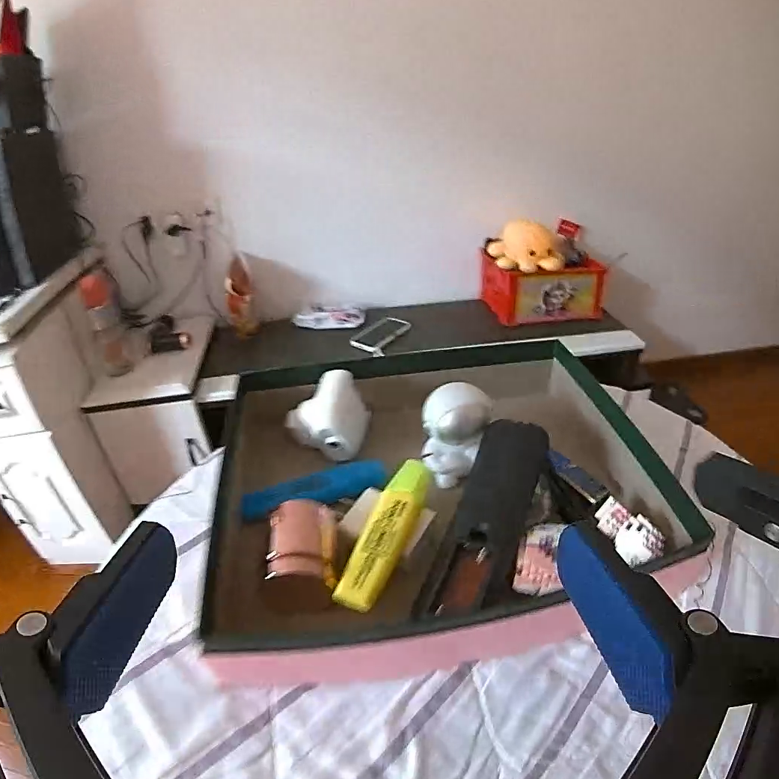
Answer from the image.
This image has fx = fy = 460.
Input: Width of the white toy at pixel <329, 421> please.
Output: Around 4.9 cm across.
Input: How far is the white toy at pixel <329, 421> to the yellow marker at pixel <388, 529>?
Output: Looks like 10.0 cm.
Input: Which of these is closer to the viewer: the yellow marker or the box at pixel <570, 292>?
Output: The yellow marker, it seems.
